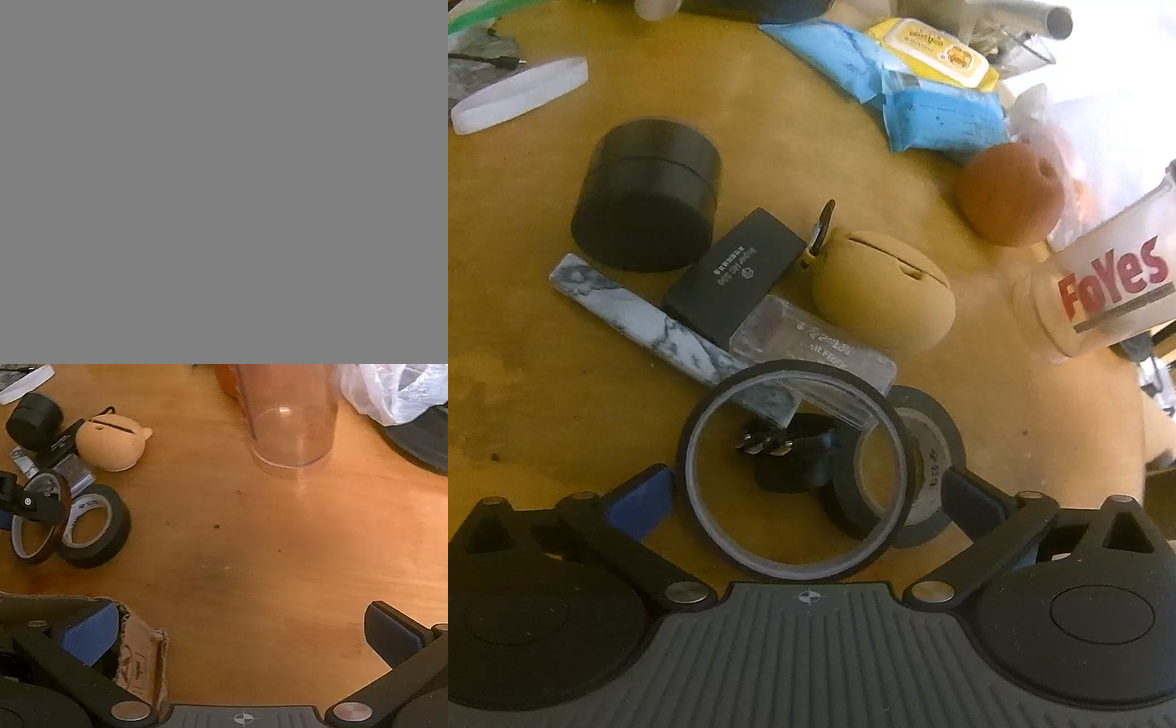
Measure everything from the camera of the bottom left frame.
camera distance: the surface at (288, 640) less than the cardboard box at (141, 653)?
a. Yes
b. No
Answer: b. No
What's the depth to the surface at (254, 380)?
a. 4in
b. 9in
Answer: b. 9in
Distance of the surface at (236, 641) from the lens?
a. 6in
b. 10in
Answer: b. 10in
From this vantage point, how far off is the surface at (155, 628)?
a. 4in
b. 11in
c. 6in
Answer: b. 11in
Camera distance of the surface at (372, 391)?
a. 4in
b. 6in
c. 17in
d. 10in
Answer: d. 10in
